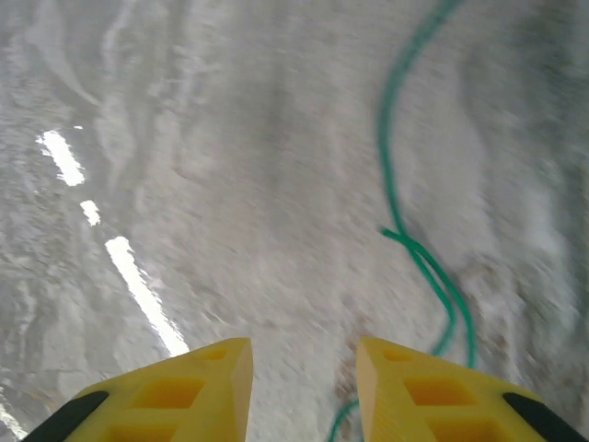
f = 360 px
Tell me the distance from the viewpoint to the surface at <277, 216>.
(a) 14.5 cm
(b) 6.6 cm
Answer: a
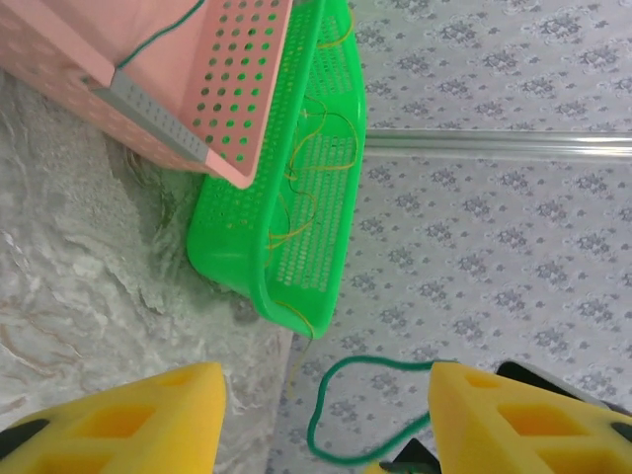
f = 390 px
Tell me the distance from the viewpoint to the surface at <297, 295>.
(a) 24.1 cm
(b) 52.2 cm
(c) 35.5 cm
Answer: b
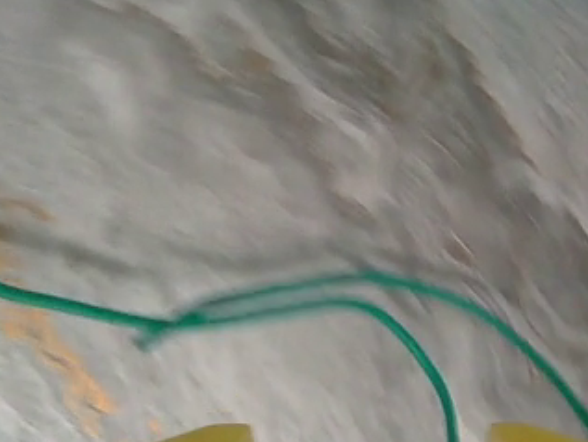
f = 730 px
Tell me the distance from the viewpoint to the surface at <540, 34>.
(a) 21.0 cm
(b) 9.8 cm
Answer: a
